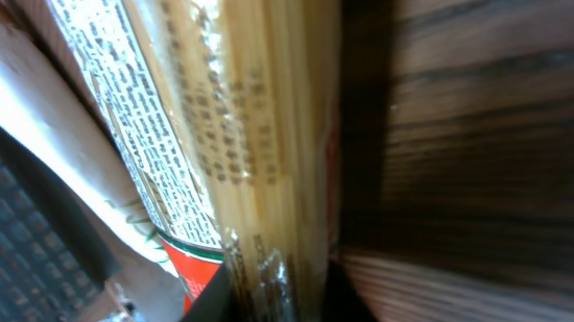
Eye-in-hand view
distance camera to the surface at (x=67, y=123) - 7 in
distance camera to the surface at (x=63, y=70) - 8 in
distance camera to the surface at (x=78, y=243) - 20 in
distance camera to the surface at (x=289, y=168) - 2 in
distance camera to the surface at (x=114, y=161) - 8 in
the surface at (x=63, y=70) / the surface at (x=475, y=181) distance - 9 in
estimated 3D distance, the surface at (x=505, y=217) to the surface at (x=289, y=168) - 2 in
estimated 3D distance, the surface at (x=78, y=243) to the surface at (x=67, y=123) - 16 in
